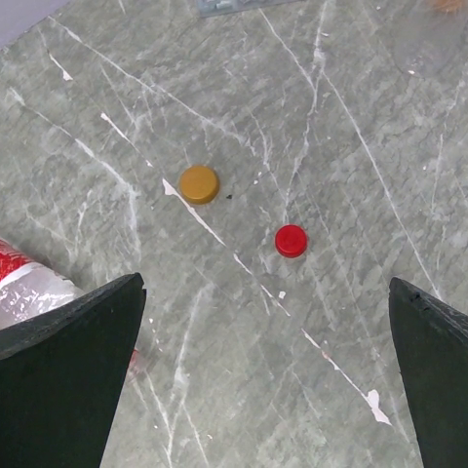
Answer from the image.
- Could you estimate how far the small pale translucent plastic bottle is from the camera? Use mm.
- Estimated at 357 mm.
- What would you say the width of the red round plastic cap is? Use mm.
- Somewhere near 32 mm.
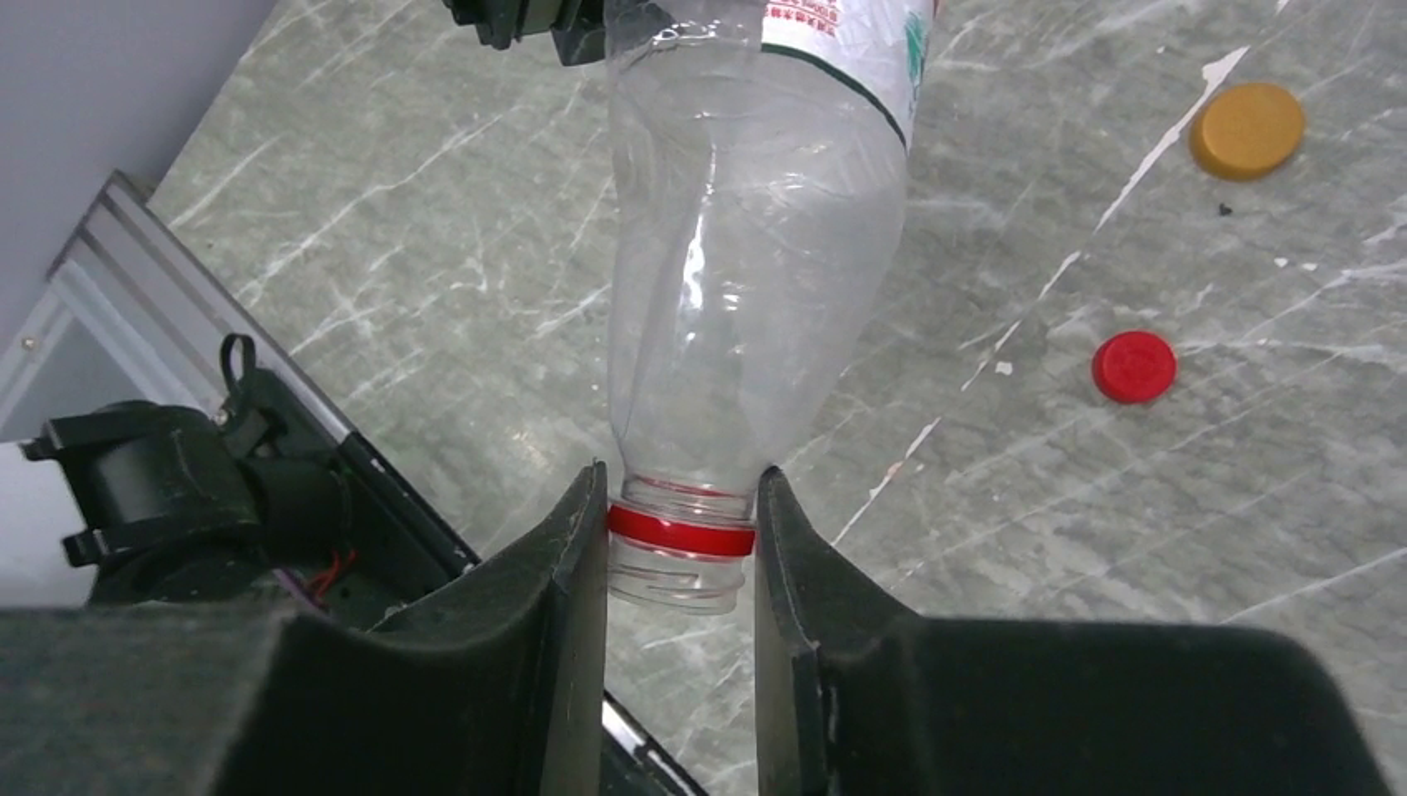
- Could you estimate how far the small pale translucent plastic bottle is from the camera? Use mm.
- Estimated at 128 mm.
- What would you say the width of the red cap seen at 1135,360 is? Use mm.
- Somewhere near 33 mm.
